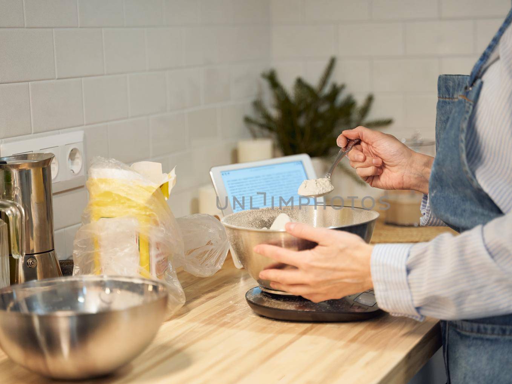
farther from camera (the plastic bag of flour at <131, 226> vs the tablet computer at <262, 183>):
The tablet computer.
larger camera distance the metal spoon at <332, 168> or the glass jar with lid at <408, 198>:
The glass jar with lid.
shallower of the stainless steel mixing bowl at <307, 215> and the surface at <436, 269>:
The surface at <436, 269>.
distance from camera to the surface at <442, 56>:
2.23 metres.
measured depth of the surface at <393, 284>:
1.31 metres.
